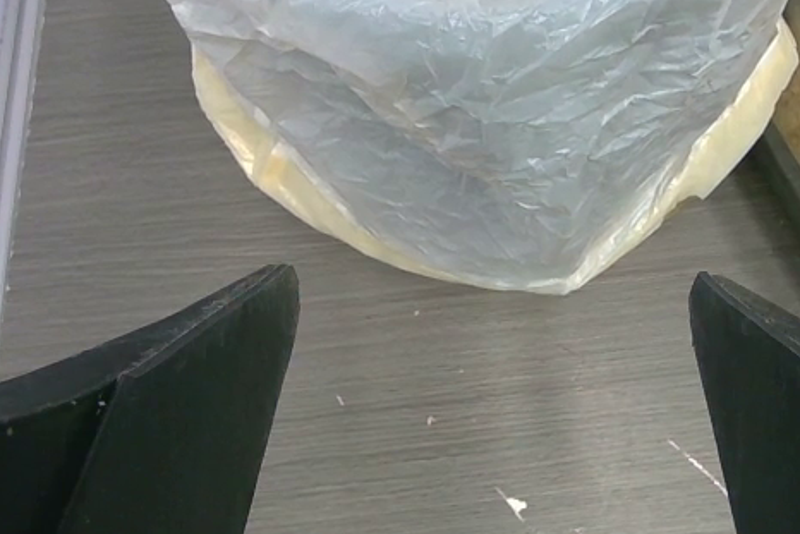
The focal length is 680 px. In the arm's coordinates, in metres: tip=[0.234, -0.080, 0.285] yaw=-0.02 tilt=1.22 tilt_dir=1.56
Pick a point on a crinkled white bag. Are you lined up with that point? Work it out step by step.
Crinkled white bag: pixel (479, 18)
Going straight down, the gripper lands at: (504, 386)
Gap right in the image ≈ -0.002 m
Gap up in the image ≈ 0.065 m
Image right, in the arm's axes = (cos(yaw), sin(yaw)) = (cos(-0.02), sin(-0.02)) = (1.000, -0.020)
Image up, in the arm's axes = (-sin(yaw), cos(yaw)) = (0.020, 1.000)
Move = gap right × image right + gap up × image up = -0.002 × (1.000, -0.020) + 0.065 × (0.020, 1.000) = (-0.001, 0.065) m
Goal = tip + move = (0.234, -0.080) + (-0.001, 0.065) = (0.233, -0.015) m
Length of the move = √((-0.001)² + 0.065²) = 0.065 m
Lined up (within 0.02 m)? 0.065 ≥ 0.02, so no
